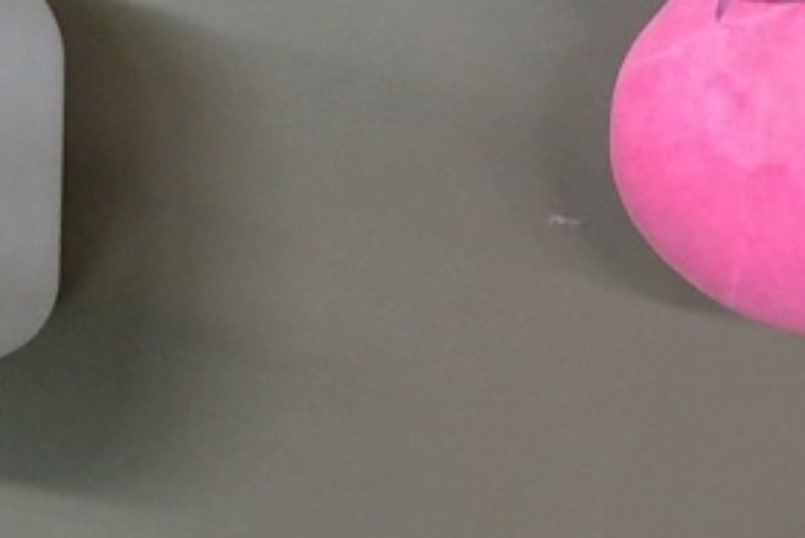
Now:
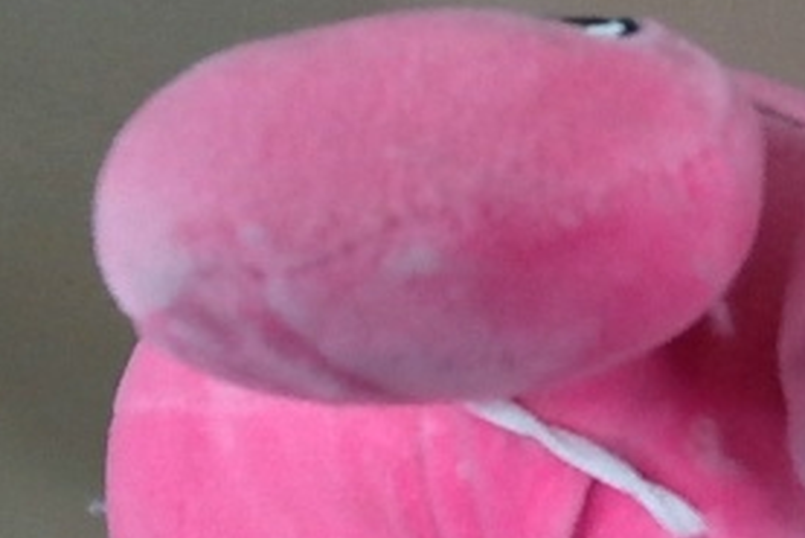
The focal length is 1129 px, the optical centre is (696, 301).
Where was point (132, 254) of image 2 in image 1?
out of view
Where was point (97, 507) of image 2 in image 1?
[556, 219]
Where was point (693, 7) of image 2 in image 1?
out of view
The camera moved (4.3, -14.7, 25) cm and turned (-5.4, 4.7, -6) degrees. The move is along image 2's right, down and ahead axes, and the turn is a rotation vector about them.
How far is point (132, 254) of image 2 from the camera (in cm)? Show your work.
Same point in image 1: out of view, so can't triangulate
Depth by eye ~ 9.5 cm
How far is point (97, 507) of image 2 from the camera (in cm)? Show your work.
Same point in image 1: (556, 219)
Lens distortion: small
Without the rotation = (556, 219) rotated by (5.4, -4.7, 6) degrees = (474, 90)
Shift in y = 90 - 507 = -417 px
Pixels from centre = 90 - 301 = -211 px
Depth = (focal length * move down - pixels from centre * move ahead) / shift = (1129 * (-14.7) - (-211) * 25) / (-417) = (-16596.3 - (-5275)) / (-417) = -11321.3 / (-417) = 27.1 cm
